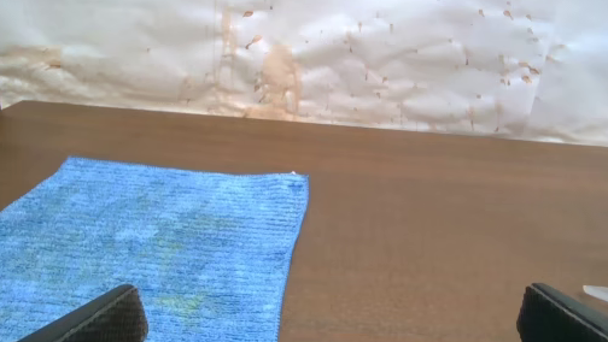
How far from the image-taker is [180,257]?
1.160ft

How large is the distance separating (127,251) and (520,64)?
0.566m

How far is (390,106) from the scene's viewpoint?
1.995 feet

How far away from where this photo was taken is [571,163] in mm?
541

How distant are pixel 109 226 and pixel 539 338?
386mm

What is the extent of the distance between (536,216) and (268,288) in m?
0.312

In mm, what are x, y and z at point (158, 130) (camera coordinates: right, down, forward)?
(-211, -59, 579)

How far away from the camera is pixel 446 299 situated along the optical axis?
32.3cm

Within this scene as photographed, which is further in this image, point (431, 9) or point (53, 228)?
point (431, 9)

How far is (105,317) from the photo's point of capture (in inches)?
3.44

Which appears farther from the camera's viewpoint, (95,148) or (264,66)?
(264,66)

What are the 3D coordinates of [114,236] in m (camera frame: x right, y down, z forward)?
(-0.177, 0.061, 0.373)

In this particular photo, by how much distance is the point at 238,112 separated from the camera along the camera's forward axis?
639 millimetres

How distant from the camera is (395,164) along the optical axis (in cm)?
51.9

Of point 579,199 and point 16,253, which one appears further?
point 579,199

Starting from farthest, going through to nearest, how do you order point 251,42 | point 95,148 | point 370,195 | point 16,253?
point 251,42 → point 95,148 → point 370,195 → point 16,253

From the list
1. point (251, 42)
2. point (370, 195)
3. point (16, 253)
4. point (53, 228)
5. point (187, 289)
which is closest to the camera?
point (187, 289)

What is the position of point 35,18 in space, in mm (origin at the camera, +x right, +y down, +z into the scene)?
(-404, -230, 602)

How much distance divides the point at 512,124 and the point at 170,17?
545 mm

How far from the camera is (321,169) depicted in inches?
19.74

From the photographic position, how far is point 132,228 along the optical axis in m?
0.384

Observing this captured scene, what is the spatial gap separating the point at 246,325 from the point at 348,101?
407mm

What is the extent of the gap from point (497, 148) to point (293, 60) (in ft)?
1.096
